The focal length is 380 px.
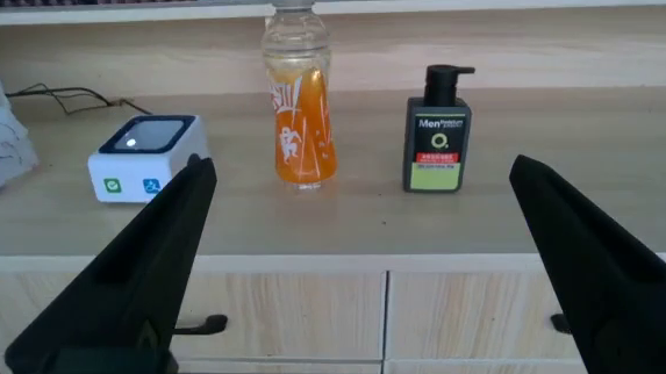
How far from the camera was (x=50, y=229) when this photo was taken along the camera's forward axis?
37.2 centimetres

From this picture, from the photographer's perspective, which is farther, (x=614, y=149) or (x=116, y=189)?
(x=614, y=149)

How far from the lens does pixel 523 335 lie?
34.7 centimetres

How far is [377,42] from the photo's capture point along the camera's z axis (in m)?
0.689

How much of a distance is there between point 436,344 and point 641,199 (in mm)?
257

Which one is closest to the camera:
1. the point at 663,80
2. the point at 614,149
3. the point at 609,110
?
the point at 614,149

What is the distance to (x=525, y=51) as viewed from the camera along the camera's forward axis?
68.5 centimetres

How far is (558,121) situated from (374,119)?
0.889 ft

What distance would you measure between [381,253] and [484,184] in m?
0.162

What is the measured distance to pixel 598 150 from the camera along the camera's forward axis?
0.469 m

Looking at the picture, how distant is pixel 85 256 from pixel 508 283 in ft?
1.223

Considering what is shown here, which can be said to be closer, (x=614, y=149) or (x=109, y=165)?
(x=109, y=165)

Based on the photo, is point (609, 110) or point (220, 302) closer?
point (220, 302)

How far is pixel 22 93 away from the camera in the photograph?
750mm

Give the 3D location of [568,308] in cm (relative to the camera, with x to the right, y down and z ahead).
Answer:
(5.8, 3.0, 9.1)

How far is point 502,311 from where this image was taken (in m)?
0.332

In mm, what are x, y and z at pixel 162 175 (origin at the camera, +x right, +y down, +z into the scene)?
(-174, -11, 383)

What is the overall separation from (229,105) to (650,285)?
2.122ft

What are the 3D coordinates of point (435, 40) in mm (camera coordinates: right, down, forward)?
(186, -268, 681)

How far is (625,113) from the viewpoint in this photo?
56.1 centimetres

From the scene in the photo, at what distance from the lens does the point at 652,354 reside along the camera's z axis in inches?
2.57

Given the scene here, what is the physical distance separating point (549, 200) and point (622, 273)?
0.028 metres

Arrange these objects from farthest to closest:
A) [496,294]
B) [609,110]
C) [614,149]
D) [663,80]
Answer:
1. [663,80]
2. [609,110]
3. [614,149]
4. [496,294]
